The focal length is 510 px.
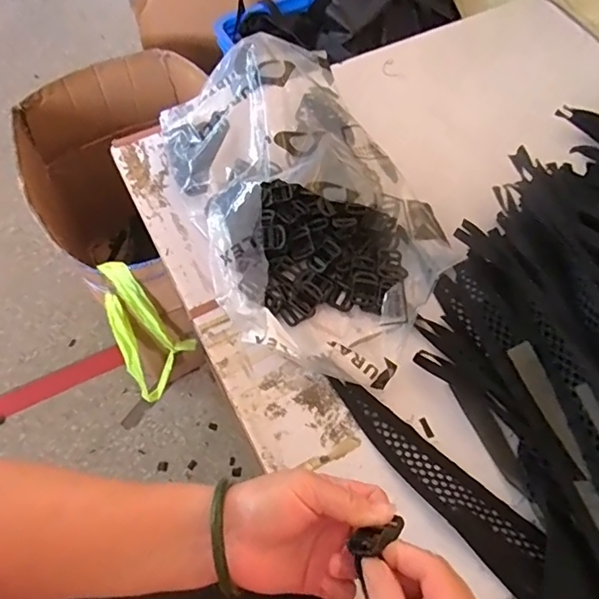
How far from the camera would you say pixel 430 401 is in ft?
1.565

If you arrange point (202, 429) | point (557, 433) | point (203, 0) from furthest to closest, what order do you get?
point (202, 429)
point (203, 0)
point (557, 433)

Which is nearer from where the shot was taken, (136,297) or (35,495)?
(35,495)

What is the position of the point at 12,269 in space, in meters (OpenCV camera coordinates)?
(-0.795, -0.083, 1.400)

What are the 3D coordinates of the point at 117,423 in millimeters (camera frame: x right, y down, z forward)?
(-431, 295, 1201)

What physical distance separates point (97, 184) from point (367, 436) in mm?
1090

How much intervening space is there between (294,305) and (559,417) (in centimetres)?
25.5

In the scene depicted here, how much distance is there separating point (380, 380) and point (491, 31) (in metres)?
0.521

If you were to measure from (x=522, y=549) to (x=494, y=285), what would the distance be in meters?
0.231

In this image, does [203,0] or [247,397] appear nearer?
[247,397]

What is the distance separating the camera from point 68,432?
1.194m

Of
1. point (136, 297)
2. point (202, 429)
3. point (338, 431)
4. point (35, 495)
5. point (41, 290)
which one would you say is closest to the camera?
point (35, 495)

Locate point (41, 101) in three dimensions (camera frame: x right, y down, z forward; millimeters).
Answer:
(-527, -405, 1035)

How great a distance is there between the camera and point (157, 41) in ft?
3.637

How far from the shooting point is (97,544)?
310 mm

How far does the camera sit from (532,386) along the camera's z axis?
439 millimetres

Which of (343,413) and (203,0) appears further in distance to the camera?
(203,0)

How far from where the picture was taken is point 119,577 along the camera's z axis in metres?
0.312

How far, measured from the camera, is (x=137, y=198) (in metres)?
0.587

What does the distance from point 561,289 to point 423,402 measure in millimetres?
159

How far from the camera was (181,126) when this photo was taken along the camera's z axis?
59.0cm

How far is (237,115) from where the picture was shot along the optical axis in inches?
22.17

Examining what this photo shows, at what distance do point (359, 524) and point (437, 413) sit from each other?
180 millimetres
